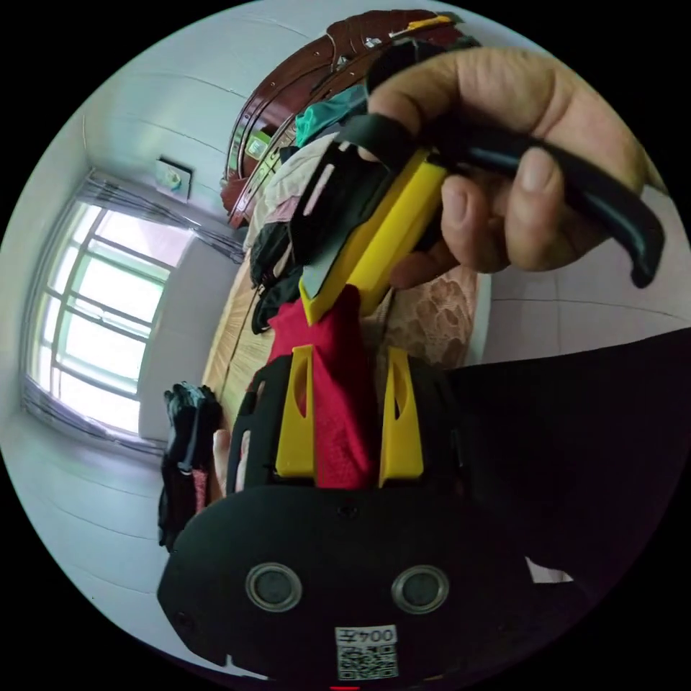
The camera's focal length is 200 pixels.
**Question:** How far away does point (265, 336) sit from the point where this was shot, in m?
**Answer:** roughly 0.7 m

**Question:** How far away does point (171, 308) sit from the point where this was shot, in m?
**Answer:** roughly 2.1 m

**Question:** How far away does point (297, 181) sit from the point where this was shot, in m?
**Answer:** roughly 0.5 m

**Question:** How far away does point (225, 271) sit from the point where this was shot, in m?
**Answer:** roughly 2.5 m

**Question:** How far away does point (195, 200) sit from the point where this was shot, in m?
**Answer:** roughly 1.8 m

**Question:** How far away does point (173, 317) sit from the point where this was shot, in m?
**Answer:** roughly 2.1 m

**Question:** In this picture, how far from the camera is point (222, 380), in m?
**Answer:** roughly 1.0 m

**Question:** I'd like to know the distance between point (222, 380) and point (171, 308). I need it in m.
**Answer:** roughly 2.1 m

